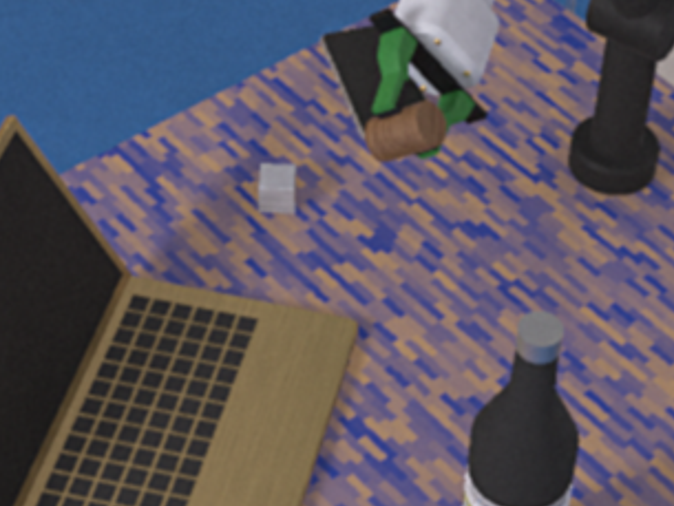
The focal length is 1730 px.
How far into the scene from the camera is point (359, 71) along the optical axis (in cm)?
172.1

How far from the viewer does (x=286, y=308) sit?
1505 millimetres

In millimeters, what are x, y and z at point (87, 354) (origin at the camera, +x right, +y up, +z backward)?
(-205, -83, -1461)

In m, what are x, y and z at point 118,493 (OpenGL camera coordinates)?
(-0.168, -0.186, -1.376)

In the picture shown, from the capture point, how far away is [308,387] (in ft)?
4.746

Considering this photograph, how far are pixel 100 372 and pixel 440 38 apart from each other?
0.446 meters

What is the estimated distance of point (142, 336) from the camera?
1481 mm

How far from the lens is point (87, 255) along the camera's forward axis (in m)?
1.479

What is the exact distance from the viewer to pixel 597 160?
1.601m

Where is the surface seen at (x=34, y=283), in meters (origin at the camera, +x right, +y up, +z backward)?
(-0.240, -0.024, -1.414)

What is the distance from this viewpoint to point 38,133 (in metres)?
2.748

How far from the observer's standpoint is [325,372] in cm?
145.8

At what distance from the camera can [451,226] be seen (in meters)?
1.589
